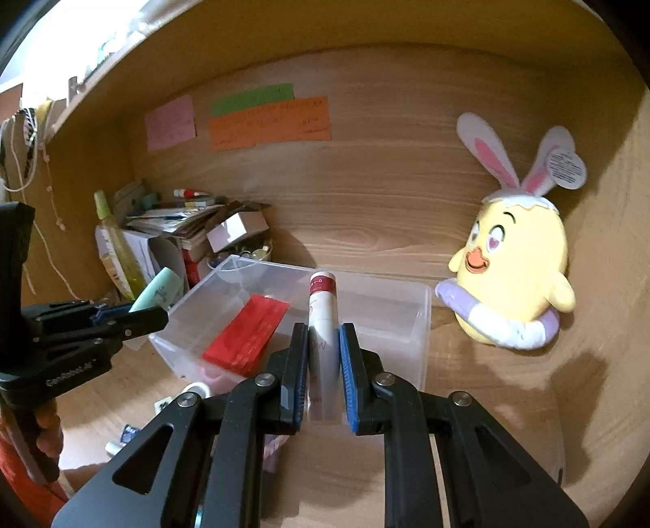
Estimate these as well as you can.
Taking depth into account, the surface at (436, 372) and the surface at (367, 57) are 393 mm apart.
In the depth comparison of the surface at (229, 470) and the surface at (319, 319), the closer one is the surface at (229, 470).
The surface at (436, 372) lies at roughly 238 mm from the camera.
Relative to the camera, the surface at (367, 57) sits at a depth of 234 mm.
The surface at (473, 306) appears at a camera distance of 209 mm.
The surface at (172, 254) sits 340 mm from the camera.
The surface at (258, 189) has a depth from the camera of 386 mm.
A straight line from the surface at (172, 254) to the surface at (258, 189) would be 173 mm long.
